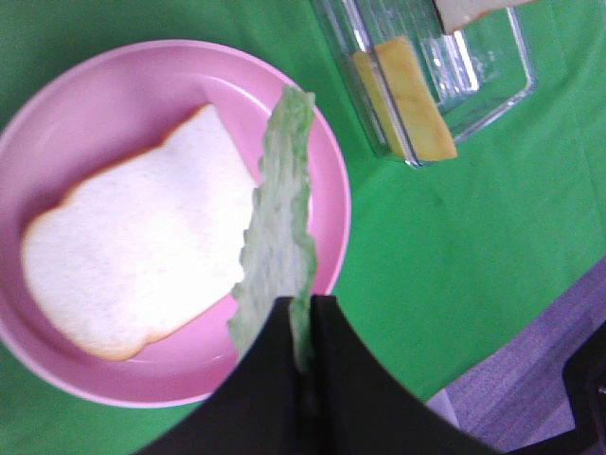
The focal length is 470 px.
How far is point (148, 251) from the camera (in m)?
0.259
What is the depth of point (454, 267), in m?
0.403
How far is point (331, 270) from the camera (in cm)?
31.1
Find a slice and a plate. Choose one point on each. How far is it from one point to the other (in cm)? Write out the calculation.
Slice: at (137, 251), depth: about 25.6 cm
Plate: at (110, 108), depth: about 25.9 cm
Difference in the image plane: about 8.0 cm
Depth difference = 25.9 - 25.6 = 0.3 cm
Total distance = sqrt(difference in the image plane^2 + depth difference^2) = sqrt(8.0^2 + 0.3^2) = 8.0 cm
